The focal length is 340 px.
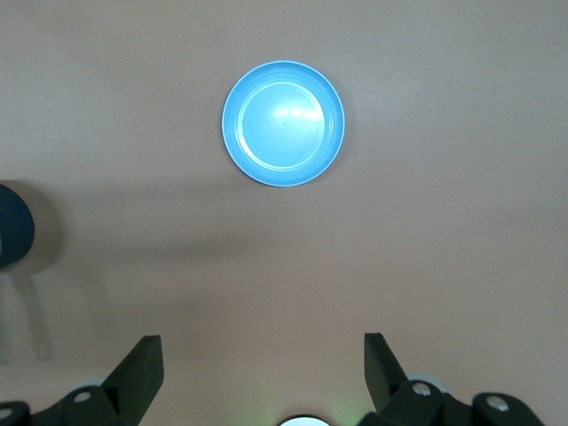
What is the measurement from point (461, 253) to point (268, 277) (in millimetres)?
355

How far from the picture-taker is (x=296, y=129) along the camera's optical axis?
0.569 m

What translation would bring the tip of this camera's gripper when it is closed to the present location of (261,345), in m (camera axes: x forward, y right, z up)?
(0.495, -0.037, -0.193)

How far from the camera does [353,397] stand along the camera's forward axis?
686 mm

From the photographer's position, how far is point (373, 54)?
54.6cm

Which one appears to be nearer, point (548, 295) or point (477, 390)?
point (548, 295)

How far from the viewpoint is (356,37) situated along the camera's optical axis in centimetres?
54.0

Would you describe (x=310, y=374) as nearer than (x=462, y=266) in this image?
No

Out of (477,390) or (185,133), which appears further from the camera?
(477,390)

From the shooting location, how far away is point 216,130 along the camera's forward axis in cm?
57.1

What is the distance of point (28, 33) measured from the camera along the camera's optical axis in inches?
21.05

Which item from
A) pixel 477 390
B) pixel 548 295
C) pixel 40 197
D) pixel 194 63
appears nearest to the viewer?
pixel 194 63

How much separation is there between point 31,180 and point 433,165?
2.277 feet

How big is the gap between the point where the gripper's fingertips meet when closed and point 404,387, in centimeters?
7.5

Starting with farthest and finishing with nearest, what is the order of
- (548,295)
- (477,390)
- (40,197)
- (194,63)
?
(477,390), (548,295), (40,197), (194,63)

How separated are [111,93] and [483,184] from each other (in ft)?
2.121

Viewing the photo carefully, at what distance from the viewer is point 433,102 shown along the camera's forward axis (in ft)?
1.846

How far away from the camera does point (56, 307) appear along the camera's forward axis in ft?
2.091

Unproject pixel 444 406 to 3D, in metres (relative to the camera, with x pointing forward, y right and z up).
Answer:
(0.099, 0.046, -0.056)

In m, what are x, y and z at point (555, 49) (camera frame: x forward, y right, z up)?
(0.544, 0.429, 0.264)

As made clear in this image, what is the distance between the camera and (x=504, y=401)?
0.308ft

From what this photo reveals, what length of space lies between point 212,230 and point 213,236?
0.011 metres

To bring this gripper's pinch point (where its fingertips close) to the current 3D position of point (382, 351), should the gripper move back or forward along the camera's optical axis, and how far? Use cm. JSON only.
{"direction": "back", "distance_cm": 3.6}

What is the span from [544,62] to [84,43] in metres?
0.736

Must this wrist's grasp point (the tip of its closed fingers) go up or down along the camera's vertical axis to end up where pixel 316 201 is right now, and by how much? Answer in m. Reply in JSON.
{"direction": "up", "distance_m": 0.081}

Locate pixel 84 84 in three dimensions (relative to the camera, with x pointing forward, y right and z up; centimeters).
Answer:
(55.3, -32.8, 21.1)

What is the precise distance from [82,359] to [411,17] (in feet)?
2.781
